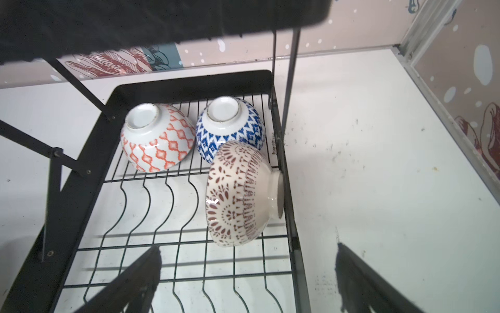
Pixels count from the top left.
Q: Is the offset between the blue-and-white zigzag ceramic bowl at pixel [233, 127] and the gripper's pointing line larger than 41 millimetres? (Y/N)
A: N
Q: Looking at this shot, are the fingertips on the right side of the orange-red lattice-pattern ceramic bowl at pixel [159, 140]? (Y/N)
A: Y
Q: After a forward step of 90 millimetres, would the gripper's fingertips sit short of the orange-red lattice-pattern ceramic bowl at pixel [159, 140]? (Y/N)
A: Y
